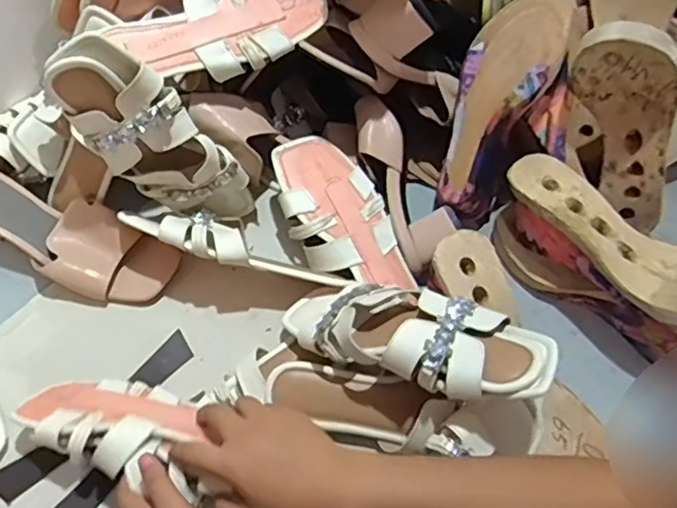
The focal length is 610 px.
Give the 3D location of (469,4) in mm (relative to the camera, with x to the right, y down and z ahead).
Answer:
(145, -281, 711)

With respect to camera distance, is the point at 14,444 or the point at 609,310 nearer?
the point at 14,444

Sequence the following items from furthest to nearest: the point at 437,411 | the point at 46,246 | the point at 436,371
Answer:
the point at 46,246, the point at 437,411, the point at 436,371

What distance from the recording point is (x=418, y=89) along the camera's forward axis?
2.141ft

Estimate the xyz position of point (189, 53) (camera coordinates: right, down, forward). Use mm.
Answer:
(-138, -185, 554)

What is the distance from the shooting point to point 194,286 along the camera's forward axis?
624 mm

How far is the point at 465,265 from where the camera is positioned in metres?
0.58

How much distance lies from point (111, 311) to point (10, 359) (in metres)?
0.11

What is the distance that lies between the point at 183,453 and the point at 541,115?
458 millimetres

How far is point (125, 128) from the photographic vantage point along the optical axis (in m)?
0.52

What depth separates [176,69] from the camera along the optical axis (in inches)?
22.09

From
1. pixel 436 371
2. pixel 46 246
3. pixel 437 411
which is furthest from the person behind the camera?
pixel 46 246

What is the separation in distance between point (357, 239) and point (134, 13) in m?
0.32

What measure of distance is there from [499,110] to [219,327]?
1.124 feet

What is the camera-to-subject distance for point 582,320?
2.133ft

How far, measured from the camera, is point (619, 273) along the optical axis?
0.57 metres

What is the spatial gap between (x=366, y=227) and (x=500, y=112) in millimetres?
165

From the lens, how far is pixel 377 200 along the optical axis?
0.63 m

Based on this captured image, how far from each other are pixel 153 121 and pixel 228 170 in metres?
0.09

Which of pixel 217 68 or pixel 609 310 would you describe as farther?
pixel 609 310

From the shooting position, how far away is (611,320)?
2.093ft

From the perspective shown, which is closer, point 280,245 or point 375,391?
point 375,391

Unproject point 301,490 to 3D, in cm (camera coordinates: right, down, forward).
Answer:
(-2.6, 16.3, 41.8)
